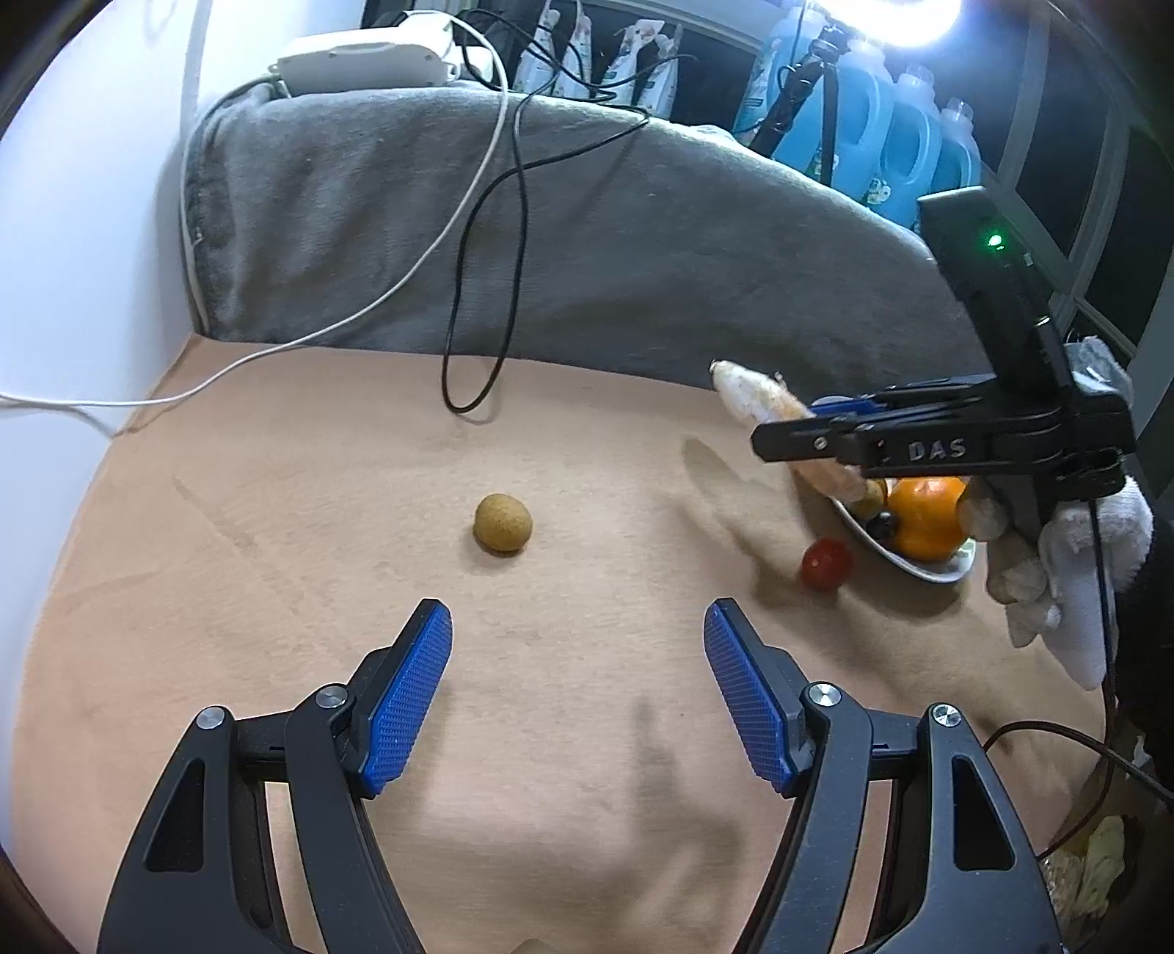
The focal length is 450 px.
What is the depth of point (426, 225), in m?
0.237
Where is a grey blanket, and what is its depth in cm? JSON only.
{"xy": [587, 235], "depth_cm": 25.2}
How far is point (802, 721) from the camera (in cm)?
6.8
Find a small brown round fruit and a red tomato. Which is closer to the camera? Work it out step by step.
Small brown round fruit: at (503, 521), depth ≈ 19.5 cm
Red tomato: at (827, 563), depth ≈ 21.6 cm
Compare the depths: 19.5 < 21.6
Answer: small brown round fruit
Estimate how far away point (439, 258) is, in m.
0.256
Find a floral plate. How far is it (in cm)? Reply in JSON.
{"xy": [924, 569], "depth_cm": 23.3}
